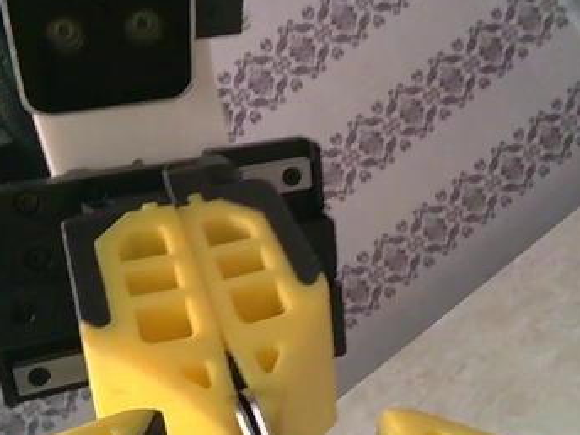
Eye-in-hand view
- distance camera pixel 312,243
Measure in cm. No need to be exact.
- 20 cm
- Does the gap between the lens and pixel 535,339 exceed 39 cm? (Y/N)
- Y
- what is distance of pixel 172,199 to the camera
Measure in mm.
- 166 mm
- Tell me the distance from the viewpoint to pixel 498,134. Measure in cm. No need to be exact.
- 80 cm
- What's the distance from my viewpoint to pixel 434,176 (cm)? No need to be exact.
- 80 cm
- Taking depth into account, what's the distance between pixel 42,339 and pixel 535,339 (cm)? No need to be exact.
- 54 cm
